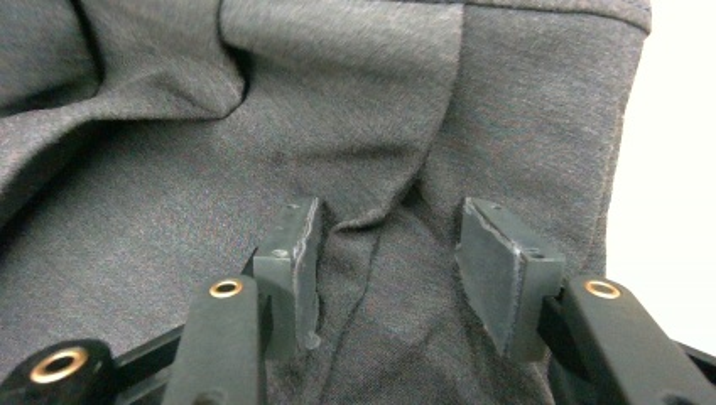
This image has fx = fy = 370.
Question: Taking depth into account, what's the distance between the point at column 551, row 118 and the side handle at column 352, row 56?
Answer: I can't tell, because I don't see any side handle.

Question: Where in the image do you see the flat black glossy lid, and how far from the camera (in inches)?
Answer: I don't see the flat black glossy lid anywhere in the frame.

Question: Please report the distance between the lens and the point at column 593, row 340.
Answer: Somewhere near 2.2 inches.

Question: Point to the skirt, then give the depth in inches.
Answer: column 338, row 102, 4.6 inches

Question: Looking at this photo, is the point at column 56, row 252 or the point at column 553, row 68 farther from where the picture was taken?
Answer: My answer is the point at column 56, row 252.

